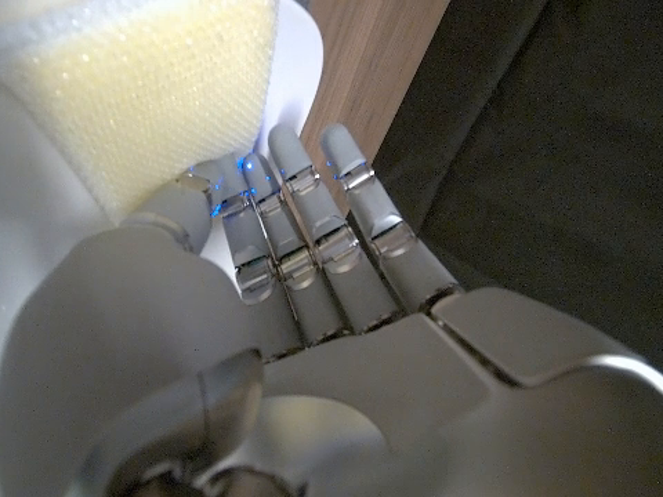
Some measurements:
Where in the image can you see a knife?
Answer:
no knife in this image
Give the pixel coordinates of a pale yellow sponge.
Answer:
x=148, y=97
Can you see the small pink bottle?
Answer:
no
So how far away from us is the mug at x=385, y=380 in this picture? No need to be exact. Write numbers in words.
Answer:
no mug visible
